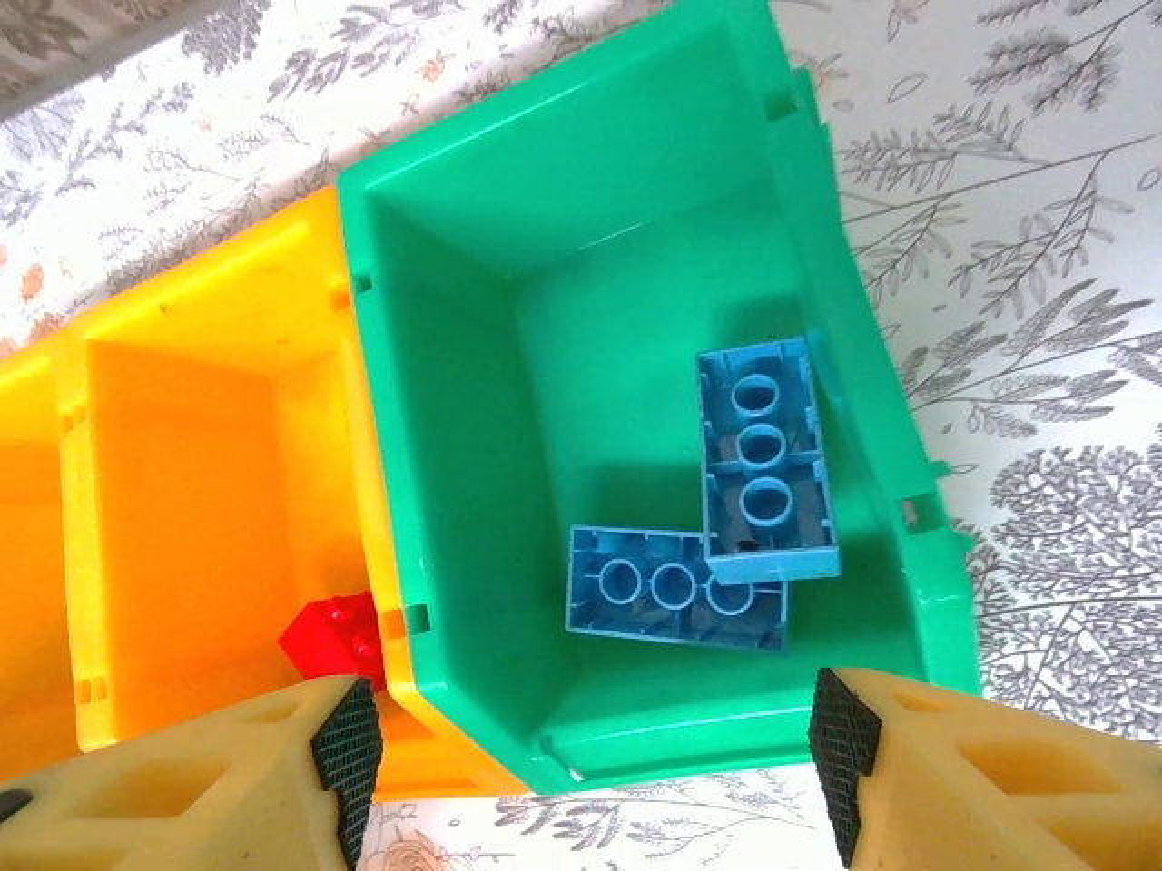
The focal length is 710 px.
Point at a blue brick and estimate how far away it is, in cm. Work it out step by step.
Pixel: (768, 525)
Edges: (743, 349), (776, 581)
Apparent size = √((776 - 743)² + (581 - 349)²) = 234 px
Real size ≈ 6.4 cm
Depth = focal length × real size / apparent size = 710 × 6.4 / 234 = 19.4 cm
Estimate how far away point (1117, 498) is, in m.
0.18
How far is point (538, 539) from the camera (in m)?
0.22
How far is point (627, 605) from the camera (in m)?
0.21
